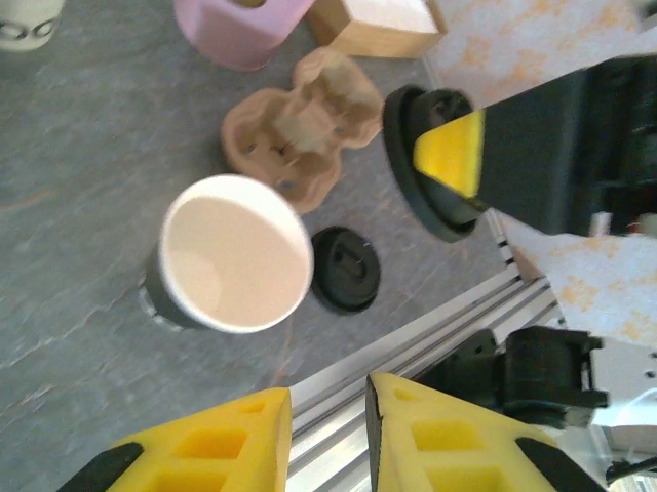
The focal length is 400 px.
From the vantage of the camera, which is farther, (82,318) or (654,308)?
(654,308)

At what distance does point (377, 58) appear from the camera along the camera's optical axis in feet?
1.80

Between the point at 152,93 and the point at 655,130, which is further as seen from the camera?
the point at 152,93

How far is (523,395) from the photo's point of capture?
1.103ft

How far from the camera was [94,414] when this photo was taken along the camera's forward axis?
0.25 metres

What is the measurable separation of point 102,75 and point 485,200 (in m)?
0.31

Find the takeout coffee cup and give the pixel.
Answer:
[236, 268]

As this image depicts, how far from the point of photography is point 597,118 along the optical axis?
0.466 ft

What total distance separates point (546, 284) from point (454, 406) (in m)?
0.67

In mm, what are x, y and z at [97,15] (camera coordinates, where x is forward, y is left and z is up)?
(327, 185, 189)

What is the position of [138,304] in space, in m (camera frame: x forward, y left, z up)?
(0.284, 0.131, -0.041)

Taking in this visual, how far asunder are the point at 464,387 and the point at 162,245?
0.33 meters

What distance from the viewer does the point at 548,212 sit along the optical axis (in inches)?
5.87

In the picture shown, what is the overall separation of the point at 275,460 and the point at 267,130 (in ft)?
1.16

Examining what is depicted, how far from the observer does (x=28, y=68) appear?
28.5 cm

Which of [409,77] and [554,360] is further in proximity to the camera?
[409,77]

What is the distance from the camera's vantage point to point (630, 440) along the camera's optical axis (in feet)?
1.93

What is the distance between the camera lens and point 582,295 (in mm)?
625
